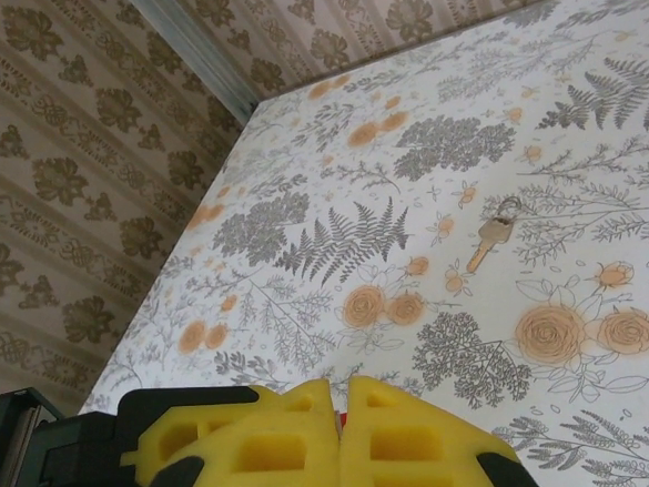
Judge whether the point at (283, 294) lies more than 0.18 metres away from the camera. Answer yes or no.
Yes.
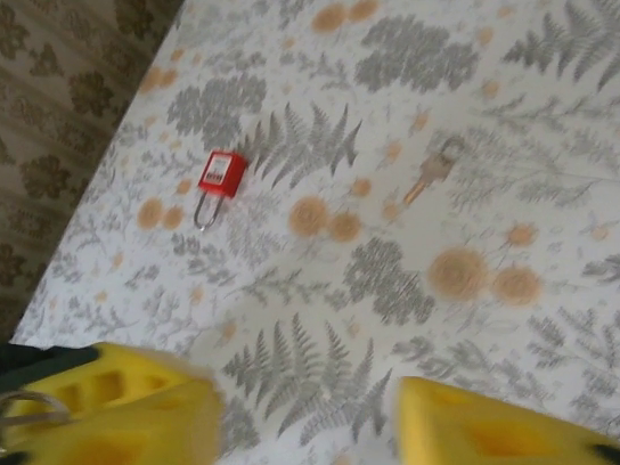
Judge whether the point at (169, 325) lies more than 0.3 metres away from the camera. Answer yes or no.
Yes.
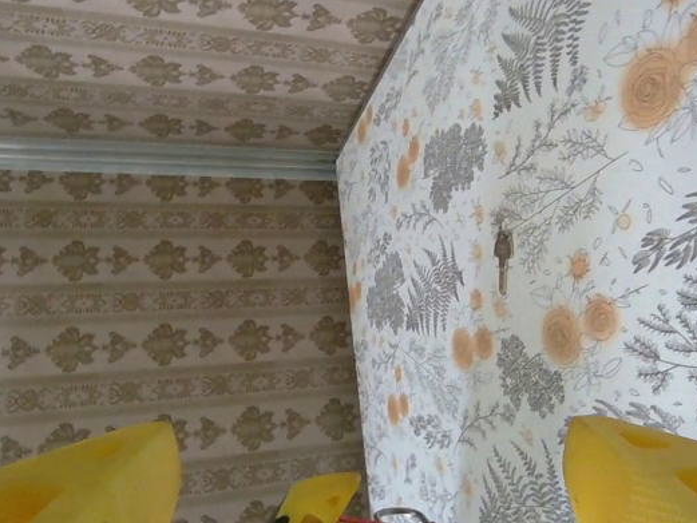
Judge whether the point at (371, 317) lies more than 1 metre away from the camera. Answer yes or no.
No.
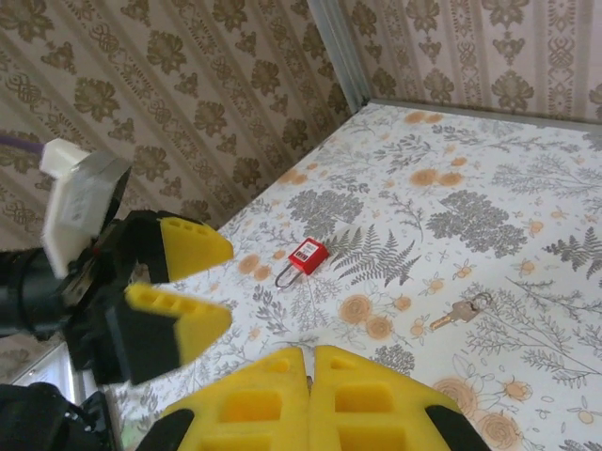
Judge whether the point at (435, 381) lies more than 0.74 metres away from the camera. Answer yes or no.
No.
